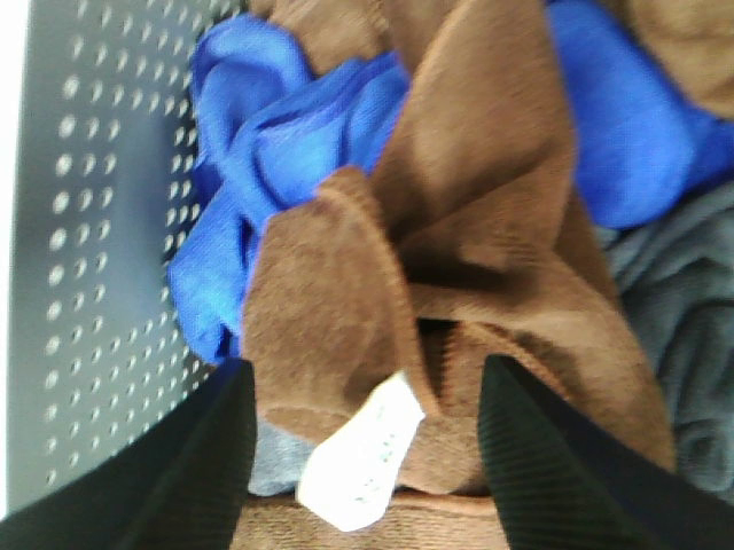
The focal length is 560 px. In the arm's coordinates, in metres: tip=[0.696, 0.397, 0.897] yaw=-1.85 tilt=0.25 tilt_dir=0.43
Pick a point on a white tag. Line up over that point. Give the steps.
White tag: at (366, 453)
Spot straight below the gripper: (369, 385)
Offset right in the image: about 0.001 m
Offset up in the image: about -0.013 m
Image right, in the arm's axes = (cos(yaw), sin(yaw)) = (cos(-1.85), sin(-1.85)) = (-0.276, -0.961)
Image up, in the arm's axes = (-sin(yaw), cos(yaw)) = (0.961, -0.276)
Move = offset right * image right + offset up * image up = 0.001 * (-0.276, -0.961) + (-0.013) * (0.961, -0.276) = (-0.013, 0.003) m
New position = tip + move = (0.696, 0.397) + (-0.013, 0.003) = (0.683, 0.400) m
Length of the move = sqrt((-0.013)^2 + 0.003^2) = 0.013 m
Lined up before moving (within 0.02 m)? 0.013 < 0.02, so yes
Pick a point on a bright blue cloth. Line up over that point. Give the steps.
Bright blue cloth: at (287, 127)
Spot straight below the gripper: (369, 385)
Offset right in the image: about -0.035 m
Offset up in the image: about 0.059 m
Image right, in the arm's axes = (cos(yaw), sin(yaw)) = (cos(-1.85), sin(-1.85)) = (-0.276, -0.961)
Image up, in the arm's axes = (-sin(yaw), cos(yaw)) = (0.961, -0.276)
Move = offset right * image right + offset up * image up = -0.035 * (-0.276, -0.961) + 0.059 * (0.961, -0.276) = (0.066, 0.017) m
New position = tip + move = (0.696, 0.397) + (0.066, 0.017) = (0.762, 0.414) m
Length of the move = sqrt(0.066^2 + 0.017^2) = 0.068 m
Lined up before moving (within 0.02 m)? 0.068 >= 0.02, so no
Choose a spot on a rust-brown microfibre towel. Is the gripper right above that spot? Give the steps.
Rust-brown microfibre towel: at (482, 229)
Spot straight below the gripper: (369, 385)
Offset right in the image: about 0.025 m
Offset up in the image: about 0.032 m
Image right, in the arm's axes = (cos(yaw), sin(yaw)) = (cos(-1.85), sin(-1.85)) = (-0.276, -0.961)
Image up, in the arm's axes = (-sin(yaw), cos(yaw)) = (0.961, -0.276)
Move = offset right * image right + offset up * image up = 0.025 * (-0.276, -0.961) + 0.032 * (0.961, -0.276) = (0.024, -0.033) m
New position = tip + move = (0.696, 0.397) + (0.024, -0.033) = (0.720, 0.364) m
Length of the move = sqrt(0.024^2 + (-0.033)^2) = 0.041 m
Lined up (within 0.02 m)? 0.041 >= 0.02, so no
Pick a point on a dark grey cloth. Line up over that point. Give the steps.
Dark grey cloth: at (678, 321)
Spot straight below the gripper: (369, 385)
Offset right in the image: about 0.096 m
Offset up in the image: about -0.004 m
Image right, in the arm's axes = (cos(yaw), sin(yaw)) = (cos(-1.85), sin(-1.85)) = (-0.276, -0.961)
Image up, in the arm's axes = (-sin(yaw), cos(yaw)) = (0.961, -0.276)
Move = offset right * image right + offset up * image up = 0.096 * (-0.276, -0.961) + (-0.004) * (0.961, -0.276) = (-0.030, -0.091) m
New position = tip + move = (0.696, 0.397) + (-0.030, -0.091) = (0.666, 0.306) m
Length of the move = sqrt((-0.030)^2 + (-0.091)^2) = 0.096 m
Lined up before moving (within 0.02 m)? 0.096 >= 0.02, so no
